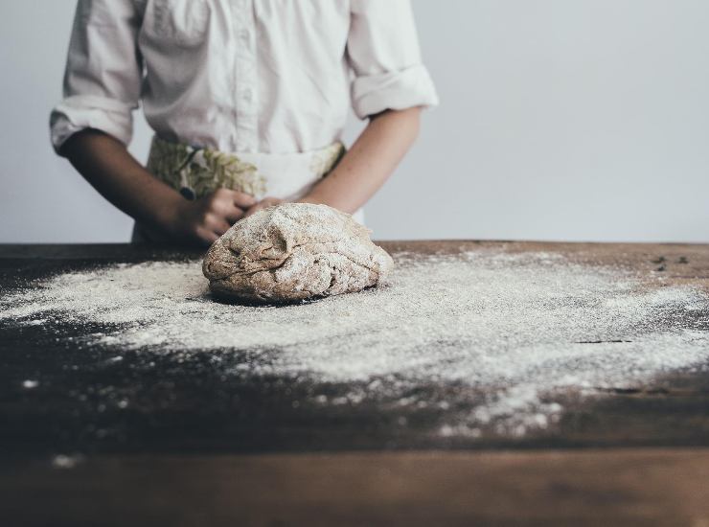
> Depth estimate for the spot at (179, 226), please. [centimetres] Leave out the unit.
169
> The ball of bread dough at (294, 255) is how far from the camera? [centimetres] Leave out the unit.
135
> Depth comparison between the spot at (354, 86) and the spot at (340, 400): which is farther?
spot at (354, 86)
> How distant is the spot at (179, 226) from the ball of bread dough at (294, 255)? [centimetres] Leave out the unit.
40
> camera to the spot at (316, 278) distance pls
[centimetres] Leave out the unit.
135
